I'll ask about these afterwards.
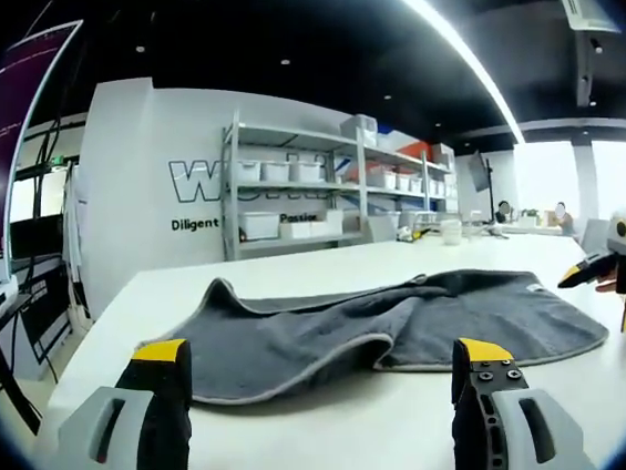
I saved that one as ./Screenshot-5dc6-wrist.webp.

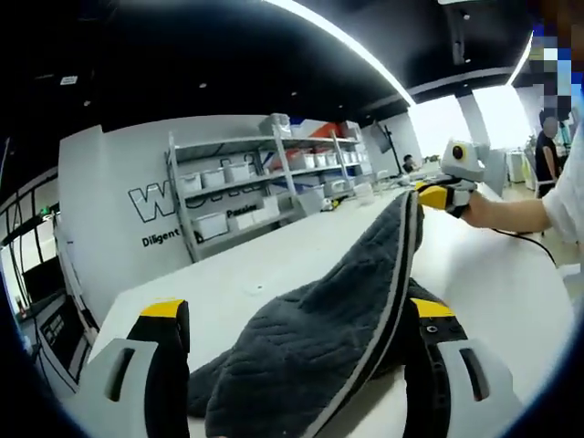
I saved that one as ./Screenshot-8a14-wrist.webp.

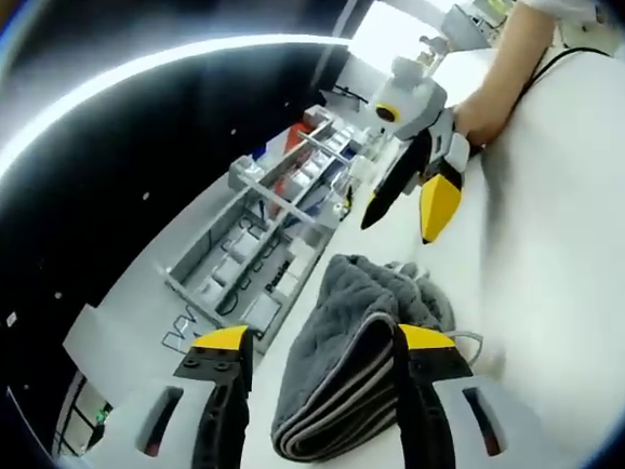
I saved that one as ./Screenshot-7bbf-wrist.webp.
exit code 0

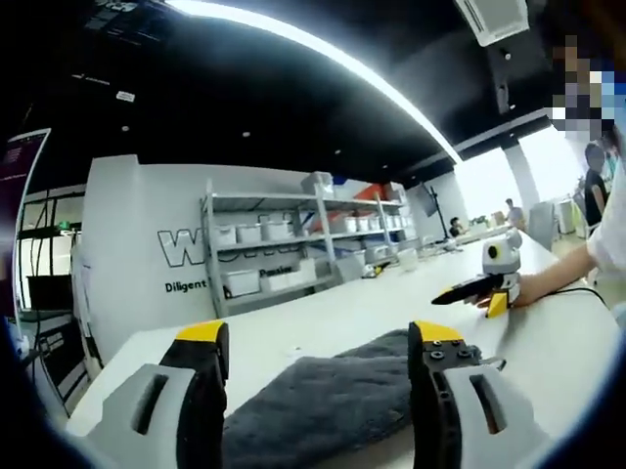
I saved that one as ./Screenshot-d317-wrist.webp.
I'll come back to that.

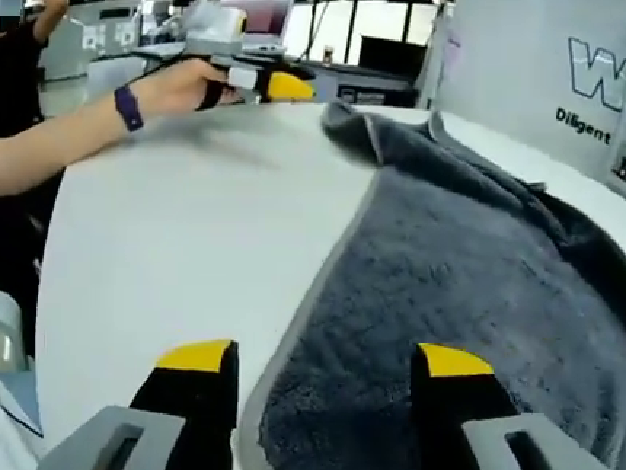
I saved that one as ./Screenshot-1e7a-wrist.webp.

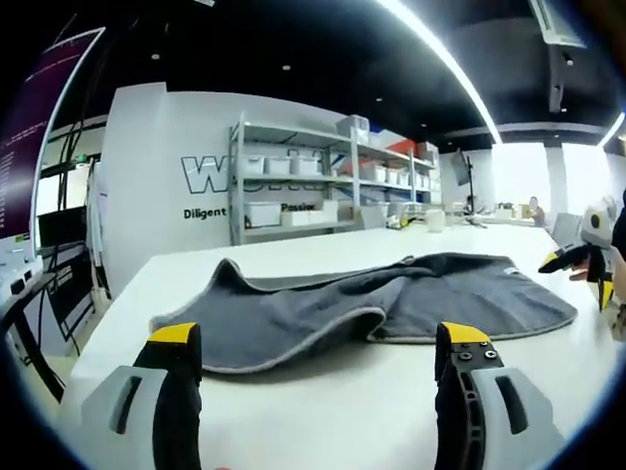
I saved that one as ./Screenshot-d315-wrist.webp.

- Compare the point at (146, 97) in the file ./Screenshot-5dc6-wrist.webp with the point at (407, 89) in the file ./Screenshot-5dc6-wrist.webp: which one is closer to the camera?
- The point at (146, 97) in the file ./Screenshot-5dc6-wrist.webp
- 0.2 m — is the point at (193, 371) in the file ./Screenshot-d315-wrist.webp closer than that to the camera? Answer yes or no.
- Yes
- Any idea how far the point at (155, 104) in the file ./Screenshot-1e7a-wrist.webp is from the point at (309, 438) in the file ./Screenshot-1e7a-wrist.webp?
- Approx. 0.38 m
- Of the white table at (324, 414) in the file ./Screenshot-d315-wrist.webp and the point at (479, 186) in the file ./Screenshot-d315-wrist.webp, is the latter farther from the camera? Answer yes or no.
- Yes
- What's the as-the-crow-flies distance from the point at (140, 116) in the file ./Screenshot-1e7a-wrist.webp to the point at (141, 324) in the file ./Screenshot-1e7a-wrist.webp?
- Approx. 0.29 m
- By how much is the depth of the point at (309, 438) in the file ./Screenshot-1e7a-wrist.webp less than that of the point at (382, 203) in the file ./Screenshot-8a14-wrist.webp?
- 0.92 m
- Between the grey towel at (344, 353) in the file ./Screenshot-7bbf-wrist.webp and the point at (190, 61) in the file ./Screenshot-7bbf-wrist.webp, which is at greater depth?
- The point at (190, 61) in the file ./Screenshot-7bbf-wrist.webp
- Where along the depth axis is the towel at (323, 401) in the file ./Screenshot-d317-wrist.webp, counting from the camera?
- Approx. 0.14 m
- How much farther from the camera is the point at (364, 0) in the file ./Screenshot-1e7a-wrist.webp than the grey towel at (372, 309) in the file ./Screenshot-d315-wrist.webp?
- 3.34 m
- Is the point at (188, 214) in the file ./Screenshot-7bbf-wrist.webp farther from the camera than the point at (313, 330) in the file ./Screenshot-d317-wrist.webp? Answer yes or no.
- Yes
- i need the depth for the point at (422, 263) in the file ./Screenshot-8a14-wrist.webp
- Approx. 0.30 m
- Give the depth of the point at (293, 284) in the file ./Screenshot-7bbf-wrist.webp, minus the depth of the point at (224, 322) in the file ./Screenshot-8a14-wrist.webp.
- 2.05 m
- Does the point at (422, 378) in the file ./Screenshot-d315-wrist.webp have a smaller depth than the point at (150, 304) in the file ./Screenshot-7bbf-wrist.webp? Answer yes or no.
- Yes
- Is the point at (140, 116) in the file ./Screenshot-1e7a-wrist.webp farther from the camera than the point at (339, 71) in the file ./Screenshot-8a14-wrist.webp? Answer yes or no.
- No
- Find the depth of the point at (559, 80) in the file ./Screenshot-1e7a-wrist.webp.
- Approx. 1.66 m
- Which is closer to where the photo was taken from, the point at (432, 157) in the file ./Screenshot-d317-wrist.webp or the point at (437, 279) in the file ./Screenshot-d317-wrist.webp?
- The point at (437, 279) in the file ./Screenshot-d317-wrist.webp
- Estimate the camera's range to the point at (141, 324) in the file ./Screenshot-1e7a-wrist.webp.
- Approx. 0.14 m
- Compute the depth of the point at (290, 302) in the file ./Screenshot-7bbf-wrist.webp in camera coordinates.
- Approx. 2.14 m
